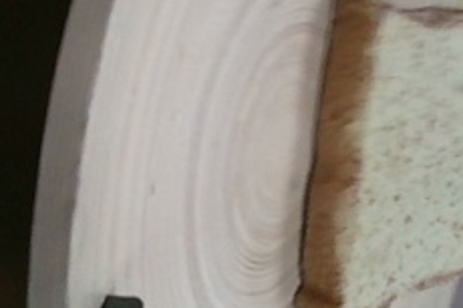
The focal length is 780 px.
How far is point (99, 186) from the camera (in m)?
0.127
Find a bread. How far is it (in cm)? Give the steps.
Position in the image: (431, 119)
Opposite edges: (408, 292), (447, 9)
Apparent span = √((447 - 408)² + (292 - 9)²) = 286 px
Real span ≈ 10.3 cm
Depth = focal length × real span / apparent span = 780 × 10.3 / 286 = 28.1 cm
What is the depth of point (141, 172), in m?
0.180
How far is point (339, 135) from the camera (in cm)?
25.2
